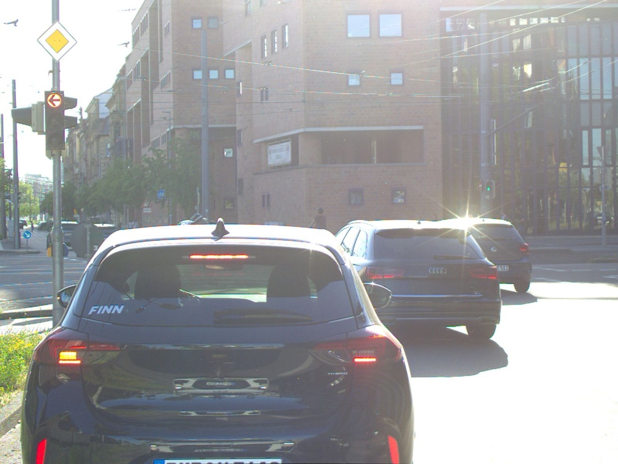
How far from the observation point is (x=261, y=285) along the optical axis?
5.67 metres

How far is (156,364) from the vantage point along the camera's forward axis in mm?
5377

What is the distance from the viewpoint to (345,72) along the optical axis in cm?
7458

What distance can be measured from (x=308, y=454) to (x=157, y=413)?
2.17 feet

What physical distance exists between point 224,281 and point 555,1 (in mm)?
71217

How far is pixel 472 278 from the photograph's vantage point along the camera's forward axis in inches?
573

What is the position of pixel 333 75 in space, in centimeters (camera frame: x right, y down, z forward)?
(136, -879, 7467)

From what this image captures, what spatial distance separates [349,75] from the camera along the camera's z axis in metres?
74.6

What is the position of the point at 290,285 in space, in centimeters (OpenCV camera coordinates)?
(-8, 23, 566)

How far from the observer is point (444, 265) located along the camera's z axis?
48.0 ft

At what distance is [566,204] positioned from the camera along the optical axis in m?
72.2

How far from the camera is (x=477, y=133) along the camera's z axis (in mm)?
79583

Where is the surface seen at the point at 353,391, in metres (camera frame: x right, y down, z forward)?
(0.18, 0.64, 5.37)

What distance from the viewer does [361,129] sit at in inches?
3008

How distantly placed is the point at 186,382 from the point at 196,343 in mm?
164

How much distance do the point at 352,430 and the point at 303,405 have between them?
23 cm

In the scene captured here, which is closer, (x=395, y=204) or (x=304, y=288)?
(x=304, y=288)

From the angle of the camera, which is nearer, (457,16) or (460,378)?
(460,378)

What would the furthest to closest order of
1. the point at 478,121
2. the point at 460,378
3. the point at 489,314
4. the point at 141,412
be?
the point at 478,121 > the point at 489,314 > the point at 460,378 > the point at 141,412

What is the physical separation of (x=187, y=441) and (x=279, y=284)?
0.85 m

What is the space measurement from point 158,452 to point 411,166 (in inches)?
2748

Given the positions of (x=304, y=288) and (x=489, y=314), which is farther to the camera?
(x=489, y=314)

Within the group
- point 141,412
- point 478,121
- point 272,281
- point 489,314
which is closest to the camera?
point 141,412
